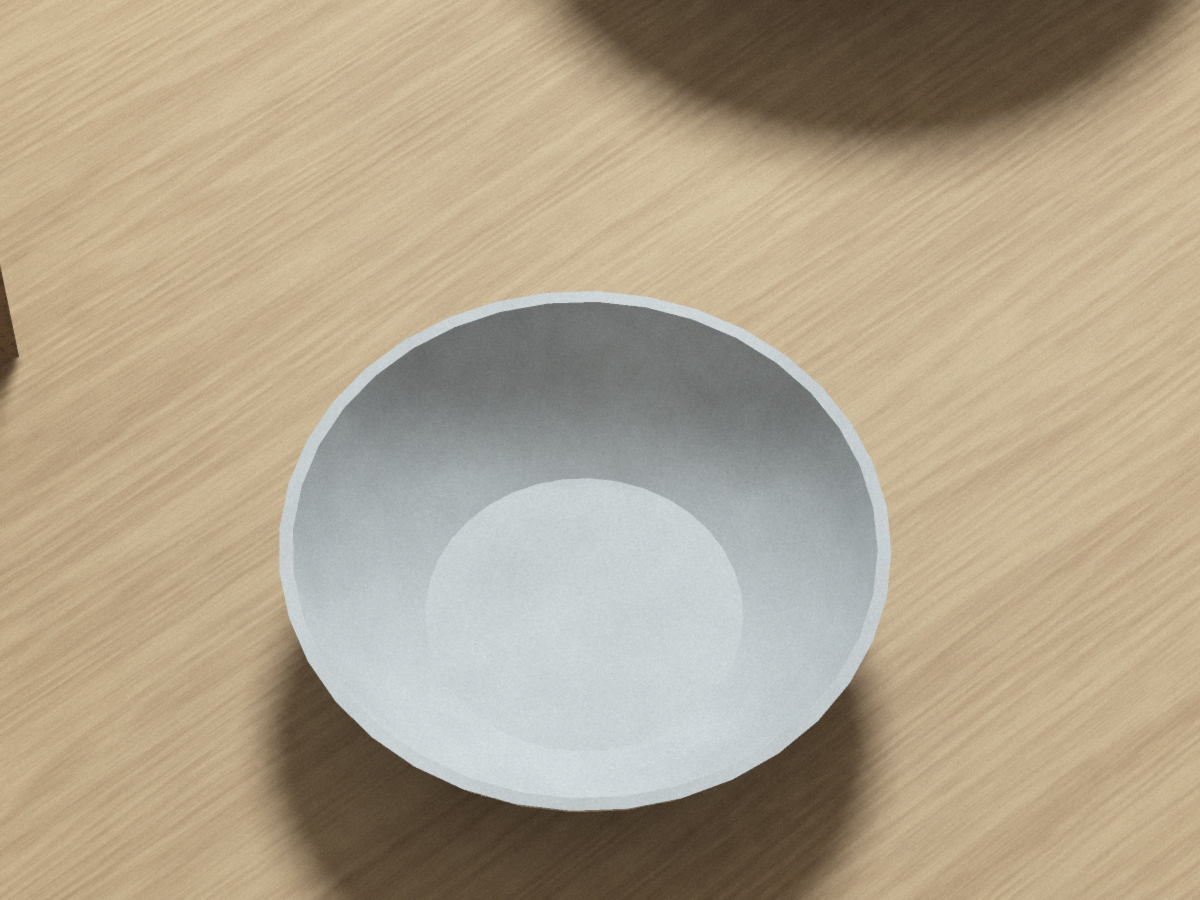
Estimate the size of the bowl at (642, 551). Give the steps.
Actual size ≈ 13.4 cm
Opposite edges: (280, 551), (890, 551)
Size in the image = 890 − 280 = 610 px
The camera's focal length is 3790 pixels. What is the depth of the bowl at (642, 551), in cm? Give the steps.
Distance from the camera = focal length × actual size / size in the image = 3790 × 13.4 / 610 = 83.3 cm
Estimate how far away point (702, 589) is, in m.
0.86
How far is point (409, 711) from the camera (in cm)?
83.4
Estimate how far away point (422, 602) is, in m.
0.86
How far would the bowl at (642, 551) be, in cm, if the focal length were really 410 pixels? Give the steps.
Distance from the camera = focal length × actual size / size in the image = 410 × 13.4 / 610 = 9.0 cm
